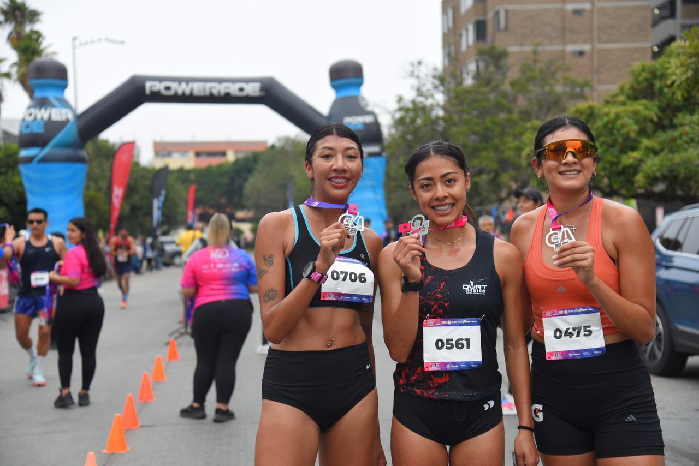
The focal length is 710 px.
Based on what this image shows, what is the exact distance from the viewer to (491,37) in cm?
4734

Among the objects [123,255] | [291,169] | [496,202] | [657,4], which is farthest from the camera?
[291,169]

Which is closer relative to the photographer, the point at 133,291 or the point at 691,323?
the point at 691,323

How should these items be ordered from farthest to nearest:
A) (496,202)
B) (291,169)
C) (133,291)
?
(291,169)
(496,202)
(133,291)

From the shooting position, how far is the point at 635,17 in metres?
47.0

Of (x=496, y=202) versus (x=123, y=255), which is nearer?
(x=123, y=255)

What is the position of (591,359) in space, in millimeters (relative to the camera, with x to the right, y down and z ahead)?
(1001, 525, 2936)

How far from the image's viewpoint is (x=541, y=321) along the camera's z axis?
310cm

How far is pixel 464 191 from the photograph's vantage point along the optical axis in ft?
10.3

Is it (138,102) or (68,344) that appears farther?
(138,102)

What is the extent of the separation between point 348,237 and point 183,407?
4858 millimetres

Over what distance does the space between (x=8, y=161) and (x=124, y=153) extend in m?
7.07

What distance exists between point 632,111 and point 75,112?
1393 cm

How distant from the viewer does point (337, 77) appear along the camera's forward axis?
1988cm

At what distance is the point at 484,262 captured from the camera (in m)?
3.06

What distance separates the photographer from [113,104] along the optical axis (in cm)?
1839

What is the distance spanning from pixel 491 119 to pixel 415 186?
96.2ft

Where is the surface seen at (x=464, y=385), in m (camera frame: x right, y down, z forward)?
(0.48, 0.64, 2.98)

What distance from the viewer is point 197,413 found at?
22.8ft

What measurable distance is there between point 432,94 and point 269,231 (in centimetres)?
3172

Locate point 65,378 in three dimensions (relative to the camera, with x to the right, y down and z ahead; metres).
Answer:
(-3.02, 1.55, 7.57)

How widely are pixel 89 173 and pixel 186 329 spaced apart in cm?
3395

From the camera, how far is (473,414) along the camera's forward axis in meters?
2.96
